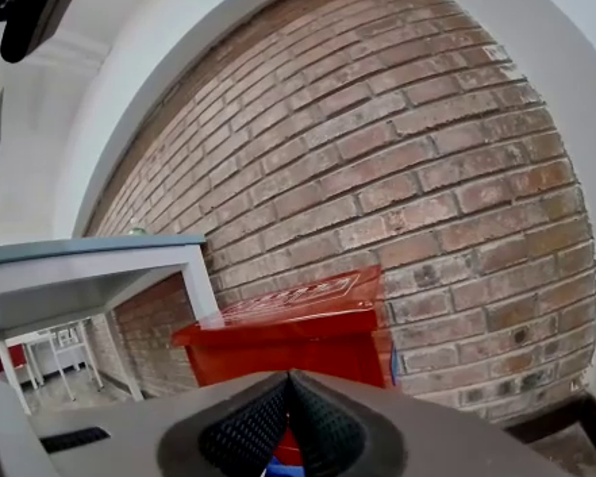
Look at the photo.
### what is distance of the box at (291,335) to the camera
0.203 m.

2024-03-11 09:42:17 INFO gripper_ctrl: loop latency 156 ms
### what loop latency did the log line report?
156 ms

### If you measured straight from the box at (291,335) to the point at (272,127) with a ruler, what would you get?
0.501 m.

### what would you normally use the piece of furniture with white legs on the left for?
putting things on

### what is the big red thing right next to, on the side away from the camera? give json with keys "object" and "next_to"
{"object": "big red thing", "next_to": "brick wall"}

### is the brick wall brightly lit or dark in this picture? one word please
bright

